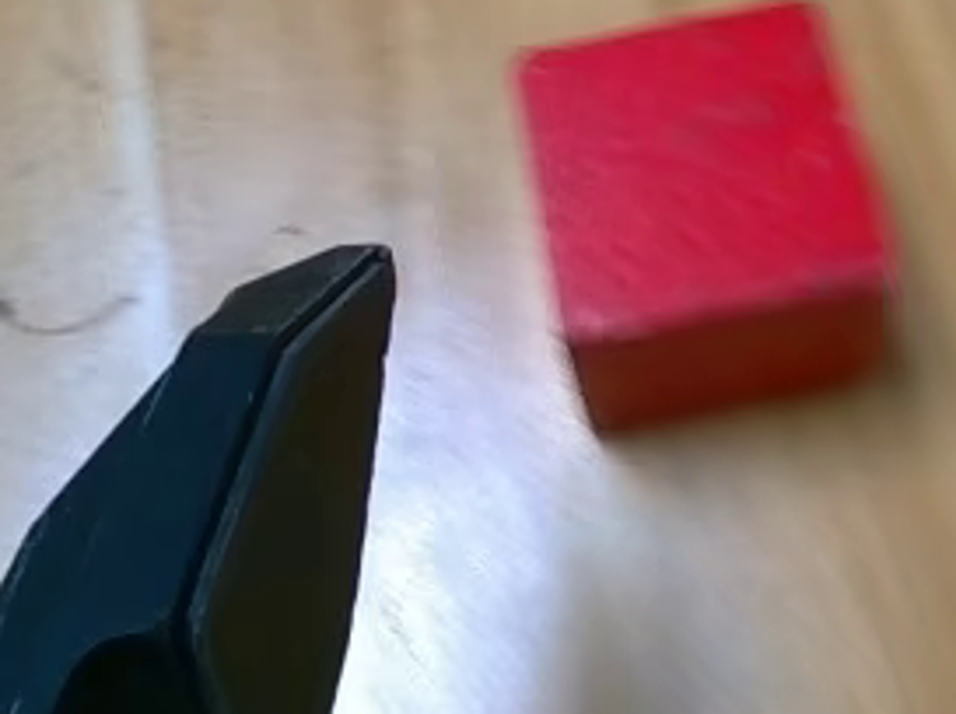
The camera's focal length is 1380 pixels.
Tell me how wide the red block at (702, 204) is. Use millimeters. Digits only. 40
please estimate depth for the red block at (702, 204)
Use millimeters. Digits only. 160
